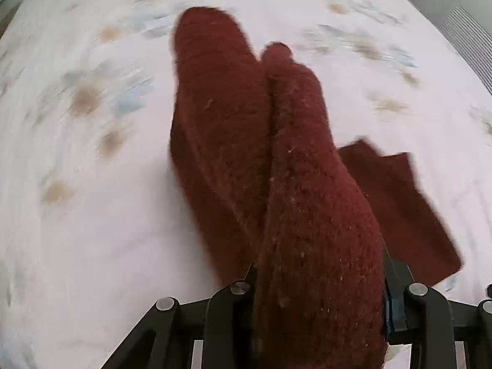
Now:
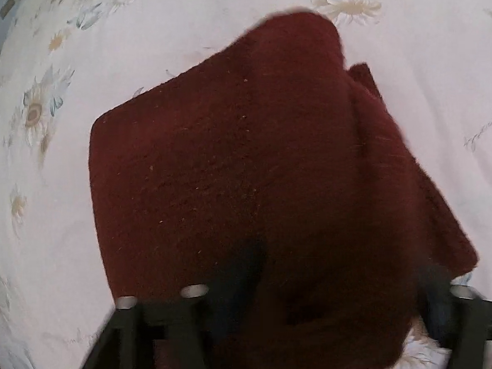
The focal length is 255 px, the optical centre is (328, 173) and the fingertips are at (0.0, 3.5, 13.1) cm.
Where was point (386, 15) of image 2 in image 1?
[410, 115]
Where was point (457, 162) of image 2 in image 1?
[446, 214]
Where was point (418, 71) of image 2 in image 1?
[427, 158]
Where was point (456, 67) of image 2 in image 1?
[447, 155]
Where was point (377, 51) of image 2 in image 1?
[406, 142]
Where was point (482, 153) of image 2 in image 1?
[459, 210]
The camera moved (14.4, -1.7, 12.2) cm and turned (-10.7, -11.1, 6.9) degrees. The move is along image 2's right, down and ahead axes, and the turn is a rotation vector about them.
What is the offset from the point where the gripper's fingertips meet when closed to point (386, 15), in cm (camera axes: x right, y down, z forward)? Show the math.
In image 1: (410, 115)
Lens distortion: noticeable, but triangulation still works here
Corrected for the turn = (410, 115) rotated by (10.7, 11.1, -6.9) degrees = (465, 40)
Parallax in x = 465 - 386 = 79 px
Pixels from centre = 465 - 328 = 137 px
Depth = (focal length · move right - pixels from centre · move ahead) / parallax = (255 · 14.4 - 137 · 12.2) / 79 = (3672 - 1671.4) / 79 = 2000.6 / 79 = 25.3 cm
Right of the camera ≈ 6.9 cm
Down from the camera ≈ -18.7 cm
From the fingertips = (right, down, depth) - fingertips = (6.9, -18.7, 25.3) - (0.0, 3.5, 13.1) = (6.9, -22.2, 12.2) cm
Is that point where the fingertips would close? no
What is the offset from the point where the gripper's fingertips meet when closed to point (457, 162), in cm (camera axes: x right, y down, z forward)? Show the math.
In image 1: (446, 214)
Lens distortion: too large to triangulate
Estimated depth ≈ 21.5 cm
Right of the camera ≈ 12.0 cm
Down from the camera ≈ -1.0 cm
From the fingertips = (right, down, depth) - fingertips = (12.0, -1.0, 21.5) - (0.0, 3.5, 13.1) = (12.0, -4.5, 8.4) cm
Is that point where the fingertips would close? no
